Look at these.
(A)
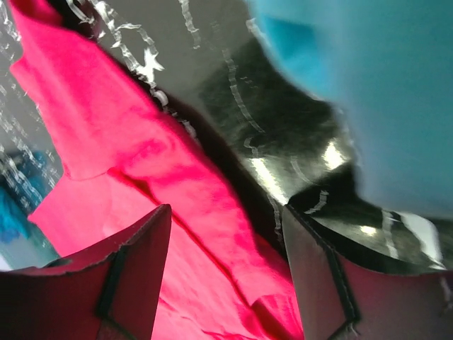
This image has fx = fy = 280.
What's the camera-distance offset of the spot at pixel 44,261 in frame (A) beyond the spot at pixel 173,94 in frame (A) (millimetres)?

Approx. 636 millimetres.

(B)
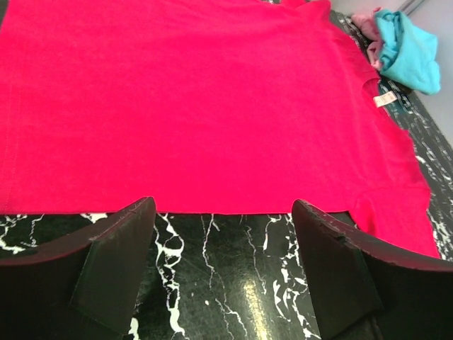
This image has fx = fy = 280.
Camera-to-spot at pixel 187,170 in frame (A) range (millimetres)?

Approx. 170 millimetres.

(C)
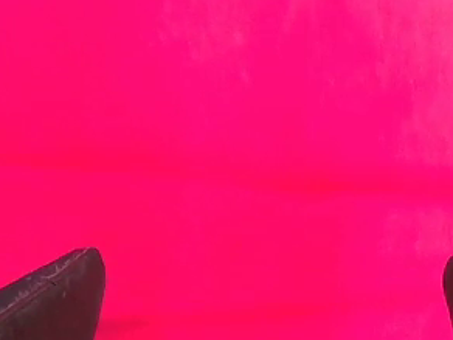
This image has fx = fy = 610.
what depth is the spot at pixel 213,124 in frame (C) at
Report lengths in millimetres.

Approx. 229 millimetres.

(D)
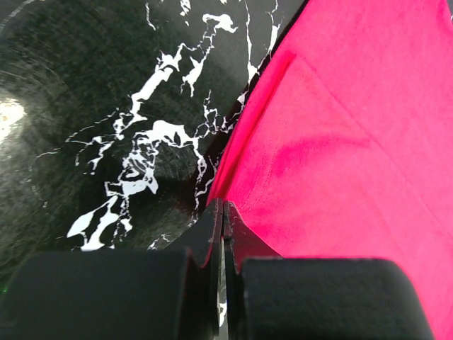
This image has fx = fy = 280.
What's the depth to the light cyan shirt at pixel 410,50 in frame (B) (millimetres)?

Approx. 642 millimetres.

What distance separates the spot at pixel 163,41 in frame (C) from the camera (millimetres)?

Approx. 233 millimetres.

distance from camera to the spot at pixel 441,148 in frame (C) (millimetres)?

Approx. 242 millimetres.

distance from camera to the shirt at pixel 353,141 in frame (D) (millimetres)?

Approx. 238 millimetres.

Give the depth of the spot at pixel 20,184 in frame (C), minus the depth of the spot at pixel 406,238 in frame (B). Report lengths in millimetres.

-194 millimetres.

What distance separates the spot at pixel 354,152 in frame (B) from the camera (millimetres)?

Approx. 452 millimetres.

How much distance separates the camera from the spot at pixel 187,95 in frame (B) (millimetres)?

Approx. 347 millimetres.

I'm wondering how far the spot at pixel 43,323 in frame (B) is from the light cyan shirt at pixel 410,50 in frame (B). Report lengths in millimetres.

Approx. 815 millimetres.

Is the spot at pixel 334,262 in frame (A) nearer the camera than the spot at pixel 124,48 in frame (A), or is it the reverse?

The spot at pixel 334,262 in frame (A).

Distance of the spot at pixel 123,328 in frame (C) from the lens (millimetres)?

Approx. 206 millimetres.

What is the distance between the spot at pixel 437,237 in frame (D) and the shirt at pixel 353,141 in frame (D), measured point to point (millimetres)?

Approx. 202 millimetres.

